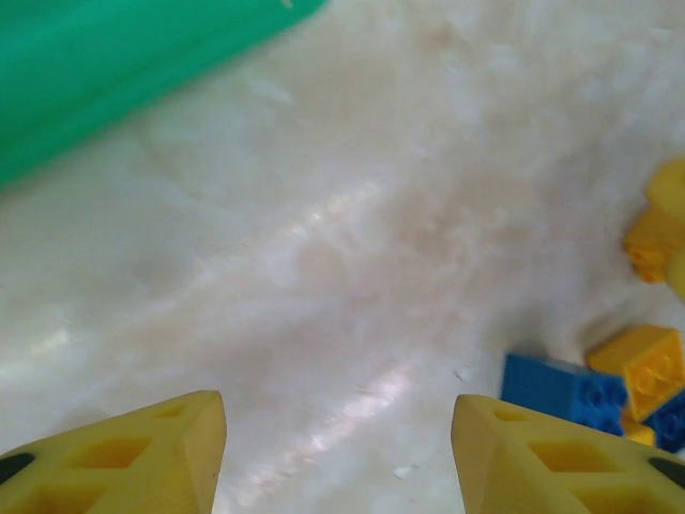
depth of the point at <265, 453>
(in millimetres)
Approx. 159 mm
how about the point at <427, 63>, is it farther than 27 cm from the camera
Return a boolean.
False
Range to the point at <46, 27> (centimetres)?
Approx. 8.8 cm
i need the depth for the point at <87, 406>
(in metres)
Approx. 0.135 m
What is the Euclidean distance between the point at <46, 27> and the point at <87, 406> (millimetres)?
Approx. 109 mm
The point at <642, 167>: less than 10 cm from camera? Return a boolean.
False
